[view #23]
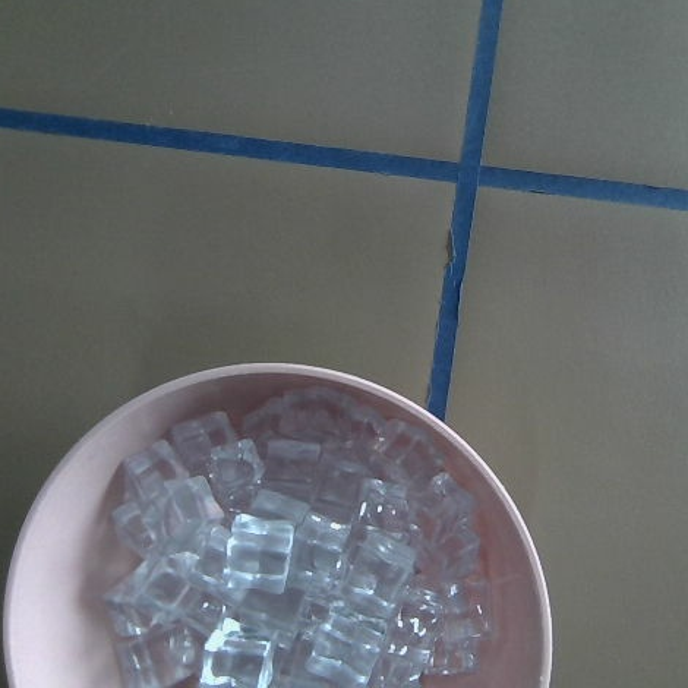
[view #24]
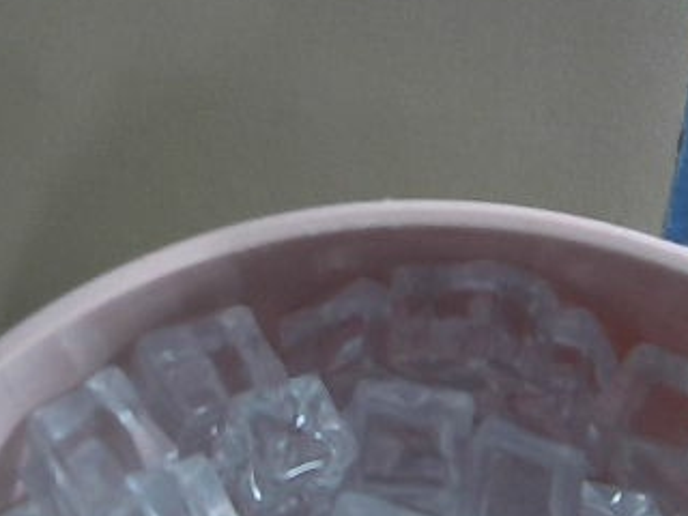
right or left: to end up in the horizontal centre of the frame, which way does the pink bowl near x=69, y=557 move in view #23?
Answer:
right
